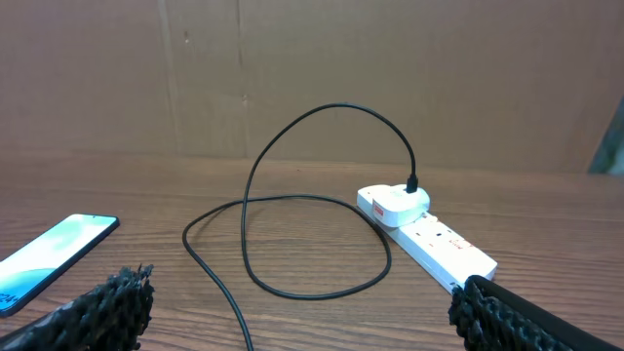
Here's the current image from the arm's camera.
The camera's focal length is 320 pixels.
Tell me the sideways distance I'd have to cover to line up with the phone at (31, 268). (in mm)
305 mm to the left, more or less.
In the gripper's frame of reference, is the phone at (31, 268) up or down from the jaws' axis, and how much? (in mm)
It's 165 mm down.
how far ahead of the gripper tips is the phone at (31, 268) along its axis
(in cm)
Still 19.5 cm.
